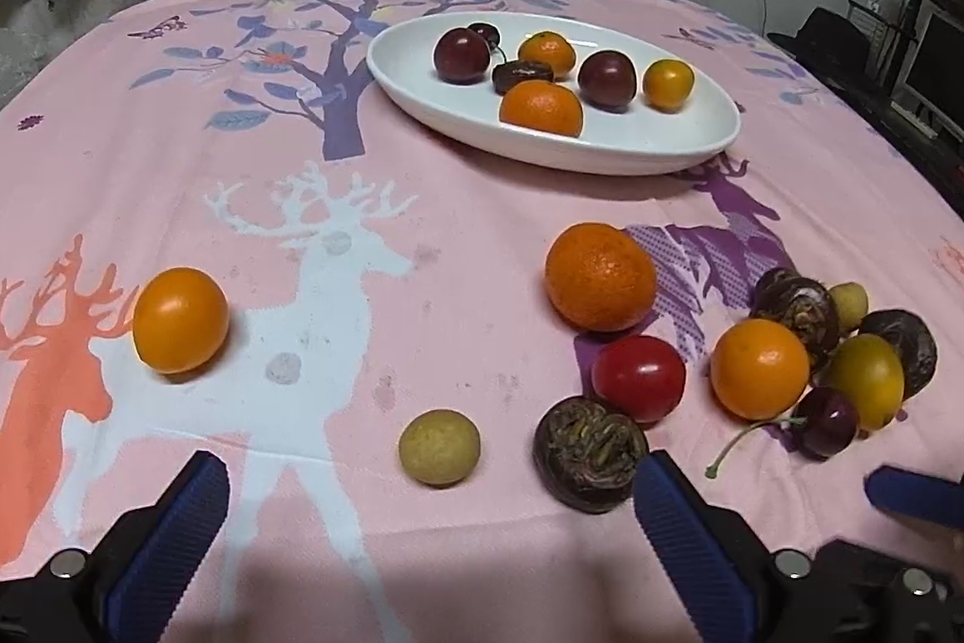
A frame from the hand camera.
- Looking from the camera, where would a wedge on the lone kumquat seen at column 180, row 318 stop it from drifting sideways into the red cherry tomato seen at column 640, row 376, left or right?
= right
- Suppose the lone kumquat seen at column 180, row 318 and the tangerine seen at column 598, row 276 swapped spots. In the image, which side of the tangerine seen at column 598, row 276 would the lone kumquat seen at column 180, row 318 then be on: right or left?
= right
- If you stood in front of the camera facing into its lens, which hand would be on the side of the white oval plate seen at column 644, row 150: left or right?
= left
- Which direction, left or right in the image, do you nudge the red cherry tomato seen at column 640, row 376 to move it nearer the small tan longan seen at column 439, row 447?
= left
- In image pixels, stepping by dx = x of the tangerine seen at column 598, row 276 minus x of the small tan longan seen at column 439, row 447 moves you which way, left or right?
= right
